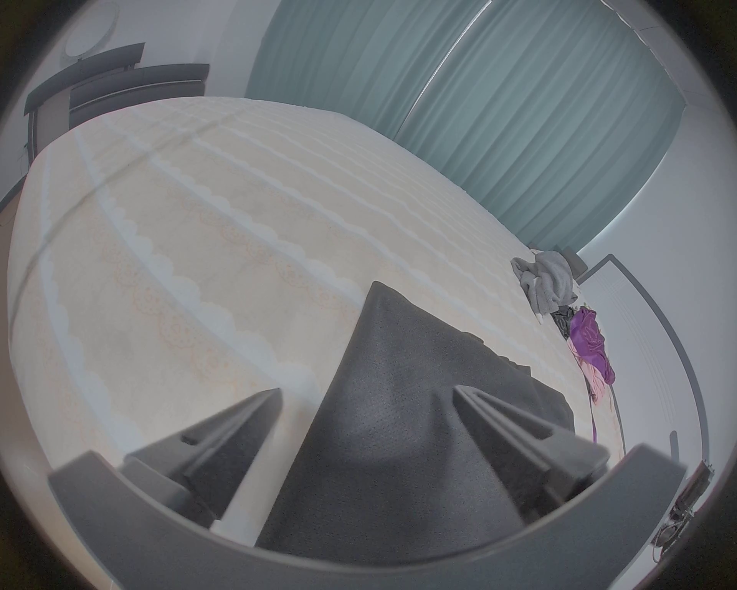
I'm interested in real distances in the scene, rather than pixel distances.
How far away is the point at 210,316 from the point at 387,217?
0.233 m

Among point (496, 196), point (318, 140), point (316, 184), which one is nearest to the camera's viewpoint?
point (316, 184)

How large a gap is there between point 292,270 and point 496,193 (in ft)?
5.295

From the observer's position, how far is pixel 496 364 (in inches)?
5.75

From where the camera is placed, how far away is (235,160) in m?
0.190

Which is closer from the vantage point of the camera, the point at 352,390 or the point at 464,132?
the point at 352,390

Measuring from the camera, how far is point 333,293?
144 millimetres

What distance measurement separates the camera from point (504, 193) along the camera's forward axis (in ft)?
3.825

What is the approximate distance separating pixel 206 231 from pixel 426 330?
0.588 feet

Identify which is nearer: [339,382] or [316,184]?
[339,382]

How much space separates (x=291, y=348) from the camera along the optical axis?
106 millimetres

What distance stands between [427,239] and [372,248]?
0.116 m

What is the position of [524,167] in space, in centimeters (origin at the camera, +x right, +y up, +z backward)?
(108.6, 88.2, -99.9)

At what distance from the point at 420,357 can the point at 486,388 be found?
6.9cm

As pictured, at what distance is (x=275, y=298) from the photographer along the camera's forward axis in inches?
4.71

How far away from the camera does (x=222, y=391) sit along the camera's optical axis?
7.6 centimetres

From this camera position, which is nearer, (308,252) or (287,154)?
(308,252)

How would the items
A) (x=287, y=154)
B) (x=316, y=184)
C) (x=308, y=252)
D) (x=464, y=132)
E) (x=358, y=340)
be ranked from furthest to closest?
(x=464, y=132) → (x=287, y=154) → (x=316, y=184) → (x=308, y=252) → (x=358, y=340)

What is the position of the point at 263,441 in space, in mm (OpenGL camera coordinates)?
(-46, -65, -70)

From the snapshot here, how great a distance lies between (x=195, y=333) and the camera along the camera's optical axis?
0.276 ft

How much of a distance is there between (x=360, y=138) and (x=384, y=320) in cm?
73.3

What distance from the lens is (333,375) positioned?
109 mm

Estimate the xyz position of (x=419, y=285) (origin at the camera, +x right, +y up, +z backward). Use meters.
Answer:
(0.053, 0.010, -0.201)
